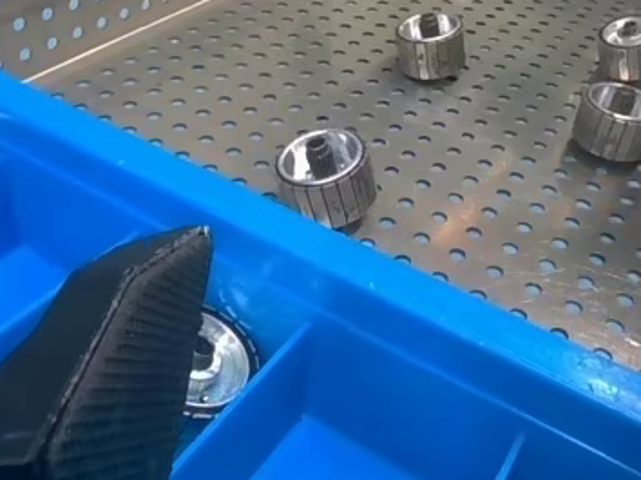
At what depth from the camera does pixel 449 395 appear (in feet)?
0.54

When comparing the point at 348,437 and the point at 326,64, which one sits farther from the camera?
the point at 326,64

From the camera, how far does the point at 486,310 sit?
160 millimetres

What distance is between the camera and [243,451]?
0.17m

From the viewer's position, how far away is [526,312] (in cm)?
23.5

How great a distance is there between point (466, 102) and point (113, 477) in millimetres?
300

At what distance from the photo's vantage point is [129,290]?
0.258 feet

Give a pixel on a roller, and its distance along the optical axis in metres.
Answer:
(209, 361), 0.182 metres

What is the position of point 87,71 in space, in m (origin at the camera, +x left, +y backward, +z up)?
(0.112, -0.348, 0.082)

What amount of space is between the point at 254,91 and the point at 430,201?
0.366 ft

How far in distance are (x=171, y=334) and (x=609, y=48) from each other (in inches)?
13.52

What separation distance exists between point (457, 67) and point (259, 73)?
3.92 inches

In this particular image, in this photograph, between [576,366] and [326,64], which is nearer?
[576,366]

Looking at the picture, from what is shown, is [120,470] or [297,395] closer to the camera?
[120,470]

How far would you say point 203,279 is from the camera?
102 millimetres

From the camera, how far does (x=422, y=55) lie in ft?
1.13

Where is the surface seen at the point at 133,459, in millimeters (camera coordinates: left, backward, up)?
(19, -77, -23)

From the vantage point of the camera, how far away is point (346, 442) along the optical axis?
0.19 metres
